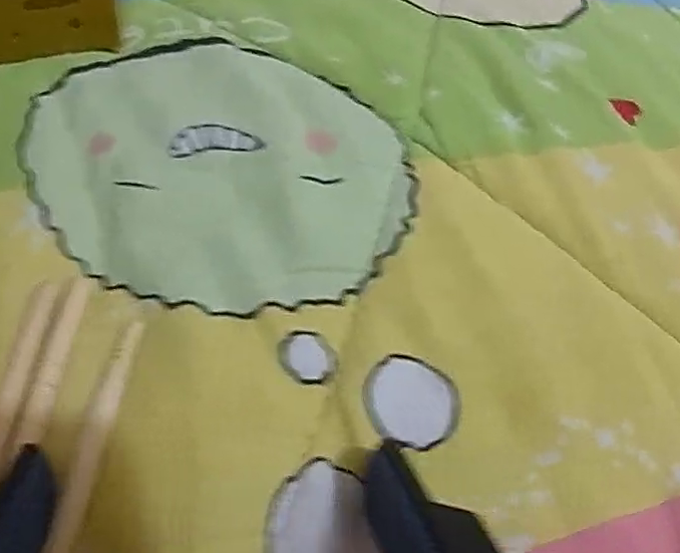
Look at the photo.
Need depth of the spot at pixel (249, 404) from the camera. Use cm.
about 12.9 cm
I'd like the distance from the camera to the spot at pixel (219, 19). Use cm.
about 21.9 cm
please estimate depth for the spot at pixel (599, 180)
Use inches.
about 7.5 in
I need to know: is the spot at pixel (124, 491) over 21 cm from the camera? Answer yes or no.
no
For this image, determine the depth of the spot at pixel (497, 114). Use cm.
about 20.5 cm
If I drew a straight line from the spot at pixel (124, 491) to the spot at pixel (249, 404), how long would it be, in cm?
about 3.2 cm
